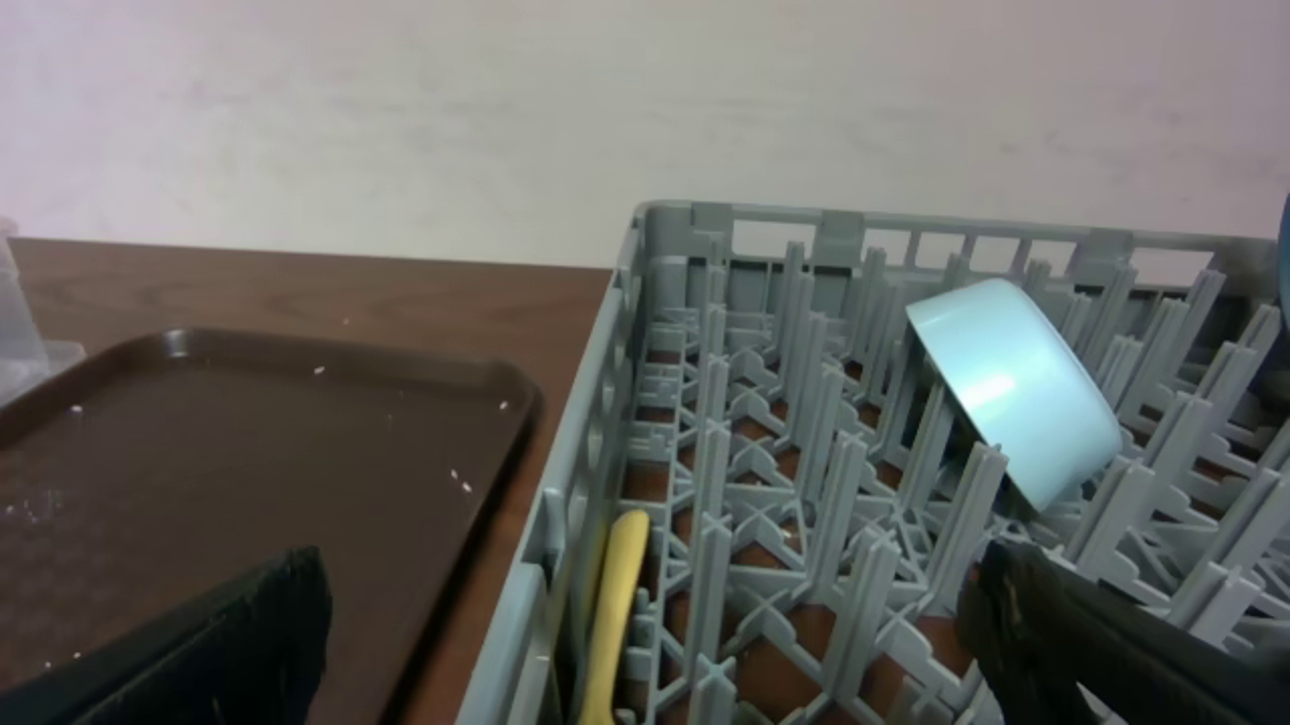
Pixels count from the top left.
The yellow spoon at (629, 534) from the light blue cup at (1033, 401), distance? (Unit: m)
0.183 m
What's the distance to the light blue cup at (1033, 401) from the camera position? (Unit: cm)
27.6 cm
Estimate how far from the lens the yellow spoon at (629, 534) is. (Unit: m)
0.292 m
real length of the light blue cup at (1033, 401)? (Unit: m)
0.101 m
